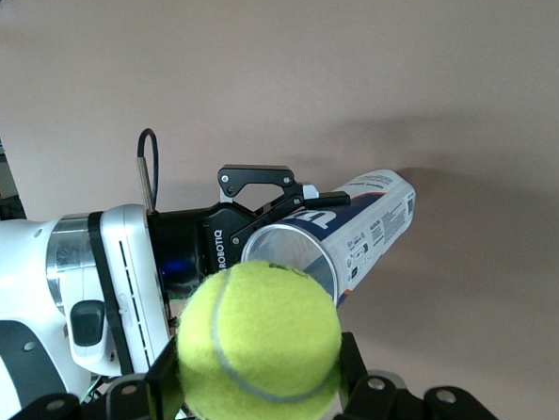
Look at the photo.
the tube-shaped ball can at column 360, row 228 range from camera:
26.1 cm
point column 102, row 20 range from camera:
61.0 cm
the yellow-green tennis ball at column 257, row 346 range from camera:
11.6 cm
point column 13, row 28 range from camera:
80.8 cm
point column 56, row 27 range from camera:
70.0 cm
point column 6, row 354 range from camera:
25.4 cm
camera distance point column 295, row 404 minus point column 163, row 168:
-50.0 cm
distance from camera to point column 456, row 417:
9.3 cm
